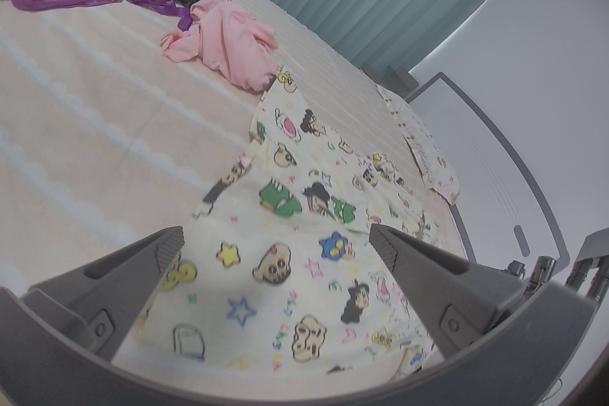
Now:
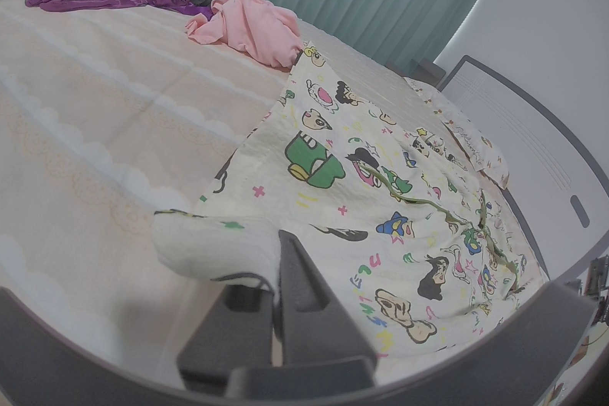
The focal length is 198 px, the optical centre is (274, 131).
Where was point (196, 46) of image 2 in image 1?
[169, 67]
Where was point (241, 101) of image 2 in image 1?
[209, 140]
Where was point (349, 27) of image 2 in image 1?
[334, 25]
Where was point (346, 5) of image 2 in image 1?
[334, 3]
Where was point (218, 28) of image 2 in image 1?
[194, 45]
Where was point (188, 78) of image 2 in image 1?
[160, 115]
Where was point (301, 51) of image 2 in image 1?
[274, 77]
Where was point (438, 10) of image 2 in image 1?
[423, 23]
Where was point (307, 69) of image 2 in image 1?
[278, 96]
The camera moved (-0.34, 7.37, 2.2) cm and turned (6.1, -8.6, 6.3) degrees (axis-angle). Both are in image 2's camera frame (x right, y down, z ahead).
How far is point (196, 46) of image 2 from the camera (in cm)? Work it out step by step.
Match in image 1: (169, 67)
Lens distortion: too large to triangulate
Depth: about 26.2 cm
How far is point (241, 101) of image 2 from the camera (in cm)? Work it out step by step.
Match in image 1: (209, 140)
Lens distortion: small
With the camera's turn undone = (209, 140) rotated by (-6.1, 8.6, -6.3) degrees = (242, 166)
Shift in y = 166 - 101 = 65 px
Pixels from centre = 166 - 131 = 35 px
Depth = (focal length * move down - pixels from centre * move ahead) / shift = (198 * 7.37 - 35 * 2.2) / 65 = (1459.26 - 77) / 65 = 1382.26 / 65 = 21.3 cm
